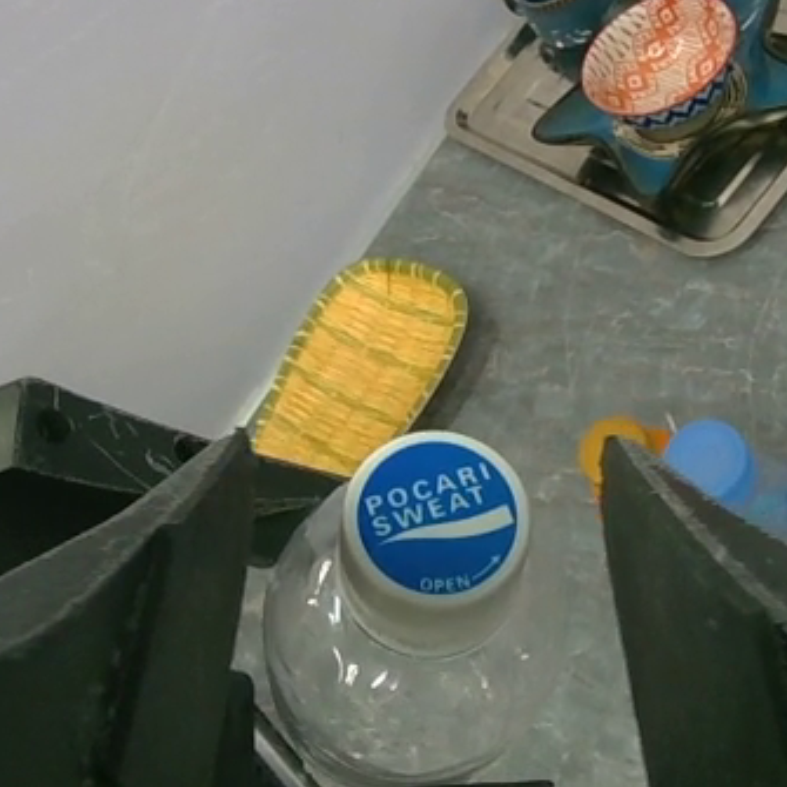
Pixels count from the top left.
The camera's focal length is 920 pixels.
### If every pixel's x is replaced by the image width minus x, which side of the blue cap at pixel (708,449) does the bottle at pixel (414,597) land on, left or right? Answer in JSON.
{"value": "right"}

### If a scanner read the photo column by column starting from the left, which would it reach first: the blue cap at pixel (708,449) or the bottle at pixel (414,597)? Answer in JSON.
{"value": "the bottle"}

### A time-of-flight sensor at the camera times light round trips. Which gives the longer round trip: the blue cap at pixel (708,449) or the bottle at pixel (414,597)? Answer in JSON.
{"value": "the blue cap"}

